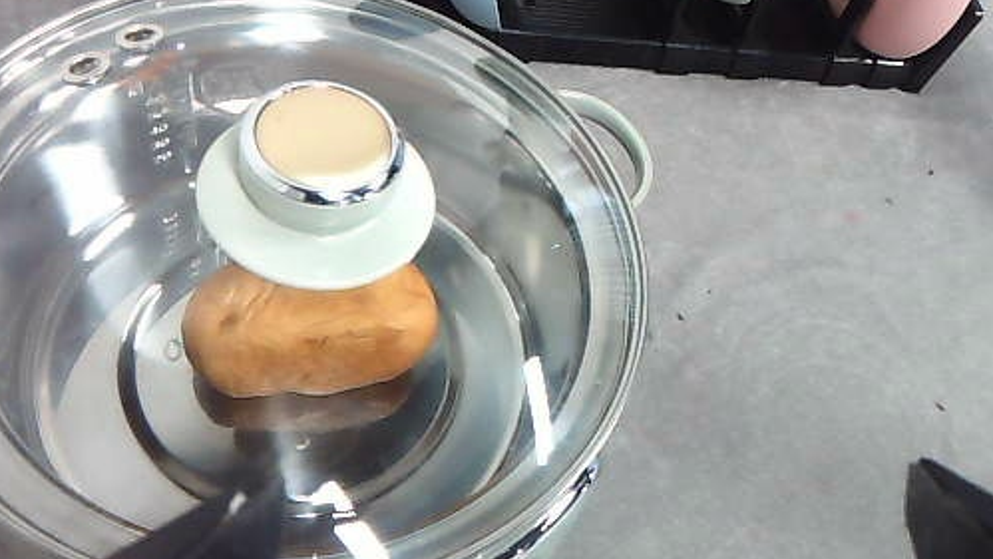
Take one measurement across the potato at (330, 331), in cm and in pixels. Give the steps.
True size ≈ 9.4 cm
Opposite edges: (184, 331), (436, 331)
Apparent size = 436 - 184 = 252 px
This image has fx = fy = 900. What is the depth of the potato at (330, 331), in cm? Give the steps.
Distance from the camera = focal length * true size / apparent size = 900 * 9.4 / 252 = 33.6 cm
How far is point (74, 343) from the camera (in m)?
0.353
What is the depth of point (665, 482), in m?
0.462
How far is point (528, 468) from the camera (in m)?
0.306
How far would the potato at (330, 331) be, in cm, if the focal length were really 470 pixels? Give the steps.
Distance from the camera = focal length * true size / apparent size = 470 * 9.4 / 252 = 17.5 cm
